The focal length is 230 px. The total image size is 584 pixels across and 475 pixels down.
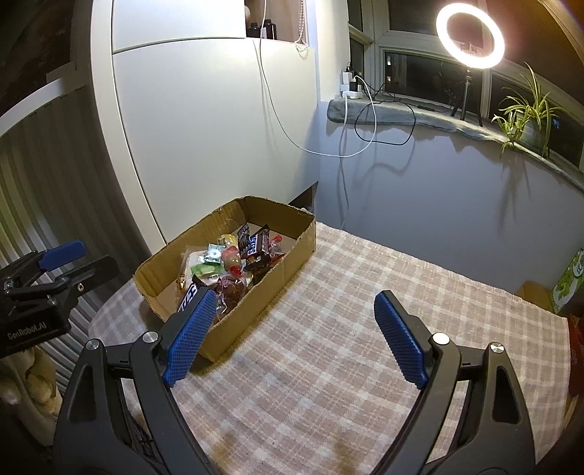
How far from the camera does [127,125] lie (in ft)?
0.867

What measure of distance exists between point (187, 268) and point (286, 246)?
17.0 cm

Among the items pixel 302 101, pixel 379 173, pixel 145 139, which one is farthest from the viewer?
pixel 379 173

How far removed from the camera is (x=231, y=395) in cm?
19.4

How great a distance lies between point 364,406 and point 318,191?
82.5cm

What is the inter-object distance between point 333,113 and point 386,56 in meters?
0.876

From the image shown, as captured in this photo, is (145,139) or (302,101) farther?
(302,101)

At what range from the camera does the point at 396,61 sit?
0.985 meters

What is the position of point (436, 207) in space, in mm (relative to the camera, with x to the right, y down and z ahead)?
(484, -79, 646)

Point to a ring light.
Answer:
[469, 35]

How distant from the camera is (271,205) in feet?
1.311

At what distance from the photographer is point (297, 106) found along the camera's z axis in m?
0.620

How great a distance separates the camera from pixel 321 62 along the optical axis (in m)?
0.619

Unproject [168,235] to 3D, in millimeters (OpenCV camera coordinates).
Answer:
(-257, 11, 414)

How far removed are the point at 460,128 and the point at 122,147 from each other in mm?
801

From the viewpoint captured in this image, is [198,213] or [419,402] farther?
[198,213]

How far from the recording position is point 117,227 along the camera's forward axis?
0.404m

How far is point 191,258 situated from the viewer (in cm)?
31.2
